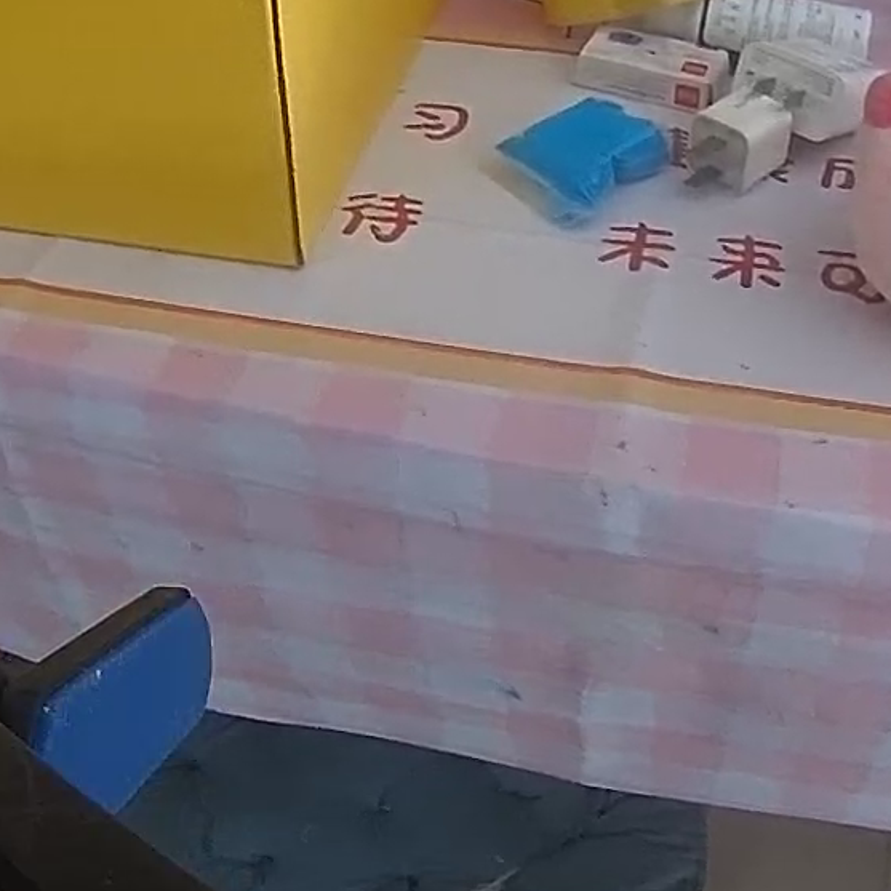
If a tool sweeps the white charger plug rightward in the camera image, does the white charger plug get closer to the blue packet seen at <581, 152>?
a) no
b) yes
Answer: a) no
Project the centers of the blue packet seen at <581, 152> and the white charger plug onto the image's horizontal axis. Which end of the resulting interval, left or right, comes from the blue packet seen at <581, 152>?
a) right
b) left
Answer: b) left
